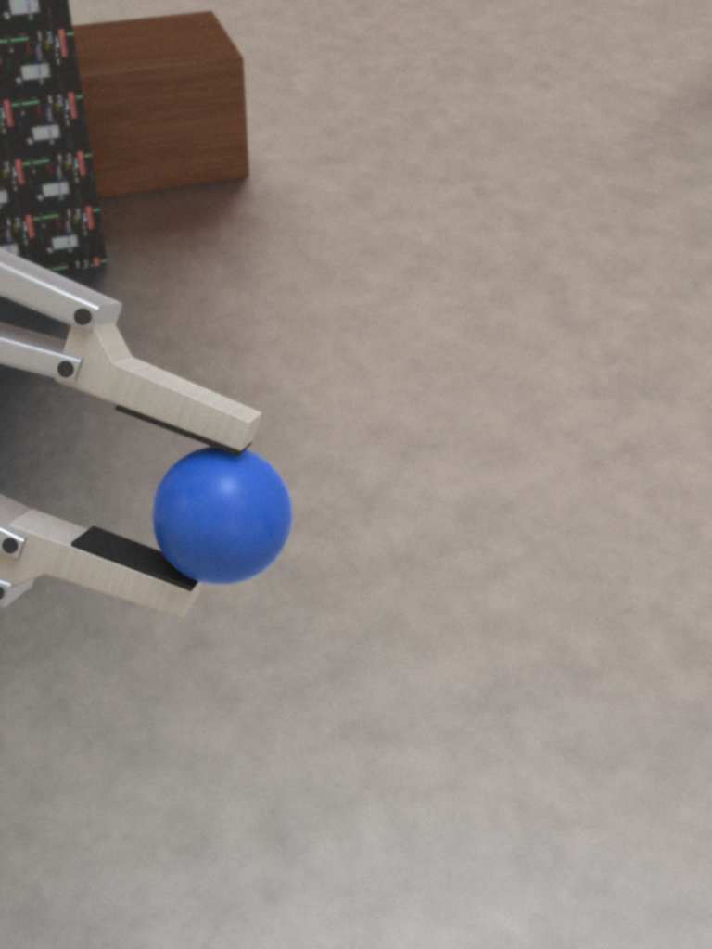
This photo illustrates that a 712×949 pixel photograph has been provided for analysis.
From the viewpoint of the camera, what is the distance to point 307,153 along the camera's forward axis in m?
2.394

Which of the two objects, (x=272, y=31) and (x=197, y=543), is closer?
(x=197, y=543)

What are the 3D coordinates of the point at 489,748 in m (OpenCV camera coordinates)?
(0.149, 0.305, 1.308)

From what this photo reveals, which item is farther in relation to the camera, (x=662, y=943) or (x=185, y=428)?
(x=662, y=943)

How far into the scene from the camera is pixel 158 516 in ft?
1.060

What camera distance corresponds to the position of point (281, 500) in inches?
12.82

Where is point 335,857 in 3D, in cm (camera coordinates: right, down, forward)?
(-2.1, 39.4, 120.4)

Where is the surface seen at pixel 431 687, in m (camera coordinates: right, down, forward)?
(0.088, 0.249, 1.371)

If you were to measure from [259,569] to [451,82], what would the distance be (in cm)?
252.8

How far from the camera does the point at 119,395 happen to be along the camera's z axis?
32.0 cm

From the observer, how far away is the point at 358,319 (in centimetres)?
194.4

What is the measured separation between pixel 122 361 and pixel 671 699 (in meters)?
1.161

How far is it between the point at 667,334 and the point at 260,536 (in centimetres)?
170.8

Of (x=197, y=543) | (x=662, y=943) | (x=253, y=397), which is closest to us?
(x=197, y=543)

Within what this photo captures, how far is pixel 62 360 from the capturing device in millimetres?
317

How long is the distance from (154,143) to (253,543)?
2020mm

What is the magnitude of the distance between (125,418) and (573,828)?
0.888m

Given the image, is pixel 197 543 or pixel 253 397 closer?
pixel 197 543

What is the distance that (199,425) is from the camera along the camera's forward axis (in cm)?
32.0

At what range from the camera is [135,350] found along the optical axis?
6.131 feet

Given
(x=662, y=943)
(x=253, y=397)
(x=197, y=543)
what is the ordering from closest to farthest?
(x=197, y=543) < (x=662, y=943) < (x=253, y=397)

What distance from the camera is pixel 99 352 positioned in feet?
1.045

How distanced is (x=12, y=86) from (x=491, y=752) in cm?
124.1
